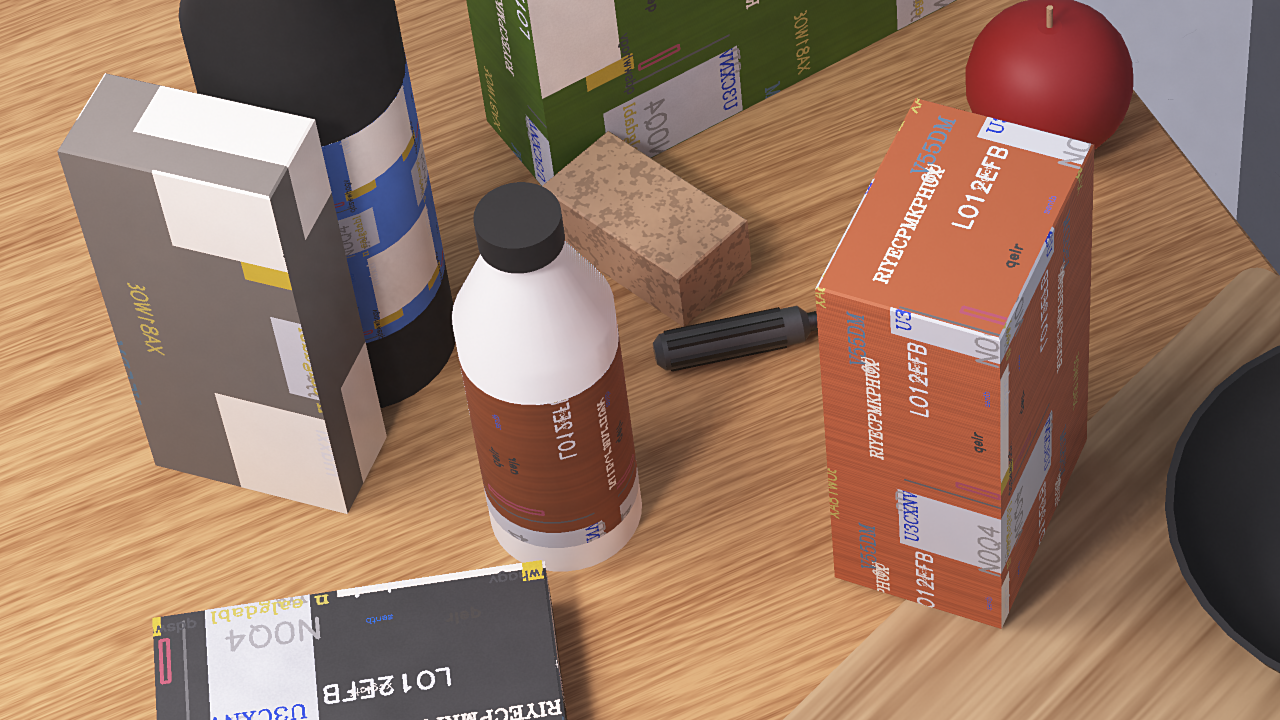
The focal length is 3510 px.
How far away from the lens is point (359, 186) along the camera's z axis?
1.264 m

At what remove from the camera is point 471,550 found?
1.311m

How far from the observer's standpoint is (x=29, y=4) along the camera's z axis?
4.970ft

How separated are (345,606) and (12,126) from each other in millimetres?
318

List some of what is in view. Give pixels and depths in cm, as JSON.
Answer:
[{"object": "bottle", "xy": [545, 387], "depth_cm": 121.7}, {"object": "box", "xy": [650, 228], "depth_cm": 136.4}]

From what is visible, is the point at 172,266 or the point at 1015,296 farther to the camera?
the point at 172,266

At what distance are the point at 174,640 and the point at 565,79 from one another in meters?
0.272

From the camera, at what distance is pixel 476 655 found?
1.247 metres

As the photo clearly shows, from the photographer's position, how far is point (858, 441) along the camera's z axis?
121.5 cm

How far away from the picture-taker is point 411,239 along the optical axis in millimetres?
1304

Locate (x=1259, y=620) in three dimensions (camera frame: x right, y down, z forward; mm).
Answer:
(220, 92, 1246)

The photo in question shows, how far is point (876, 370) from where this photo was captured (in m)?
1.180

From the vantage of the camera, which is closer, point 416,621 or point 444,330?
point 416,621

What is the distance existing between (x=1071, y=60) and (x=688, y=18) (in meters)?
0.151

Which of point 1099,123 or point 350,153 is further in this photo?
point 1099,123

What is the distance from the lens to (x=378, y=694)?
1.240m

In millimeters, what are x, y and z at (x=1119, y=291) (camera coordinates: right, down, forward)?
(186, -27, 1364)

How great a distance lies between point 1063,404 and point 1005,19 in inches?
7.64
